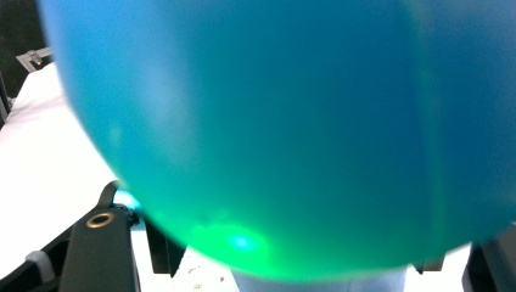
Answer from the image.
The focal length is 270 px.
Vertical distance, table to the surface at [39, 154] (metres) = 0.000
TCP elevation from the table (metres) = 0.070
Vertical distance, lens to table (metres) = 0.156
